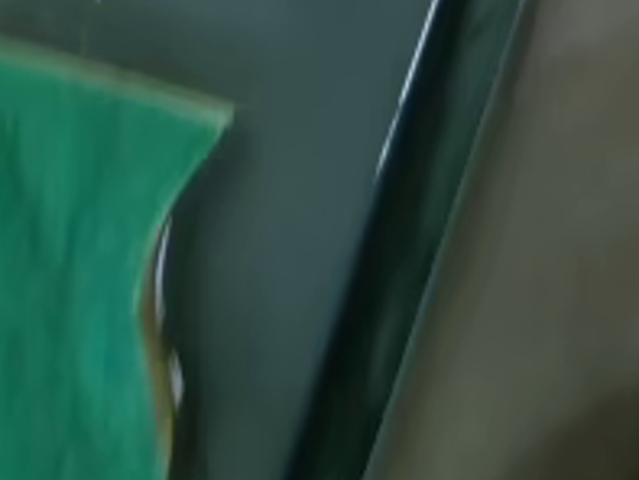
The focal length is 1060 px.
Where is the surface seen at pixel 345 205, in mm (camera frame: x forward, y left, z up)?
(260, -6, 9)

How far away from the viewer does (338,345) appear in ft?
0.861

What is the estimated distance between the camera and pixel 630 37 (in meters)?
0.266

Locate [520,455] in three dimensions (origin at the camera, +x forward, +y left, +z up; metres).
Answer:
(0.284, -0.053, -0.056)

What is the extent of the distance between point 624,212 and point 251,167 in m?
0.099

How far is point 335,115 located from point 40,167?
74 mm

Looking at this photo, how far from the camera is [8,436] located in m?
0.230

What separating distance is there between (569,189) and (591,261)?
2.0 centimetres

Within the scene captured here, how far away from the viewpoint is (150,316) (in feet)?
0.781

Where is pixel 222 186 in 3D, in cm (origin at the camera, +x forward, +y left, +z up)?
(25.4, 2.4, 1.3)

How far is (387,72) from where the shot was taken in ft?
0.838

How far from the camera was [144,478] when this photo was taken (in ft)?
0.778

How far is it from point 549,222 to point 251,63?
0.087 metres

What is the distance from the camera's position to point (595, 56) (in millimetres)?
266

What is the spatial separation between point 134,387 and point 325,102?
0.080m

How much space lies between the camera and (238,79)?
0.820ft

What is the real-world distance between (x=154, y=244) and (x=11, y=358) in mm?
38

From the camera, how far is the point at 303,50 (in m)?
0.251
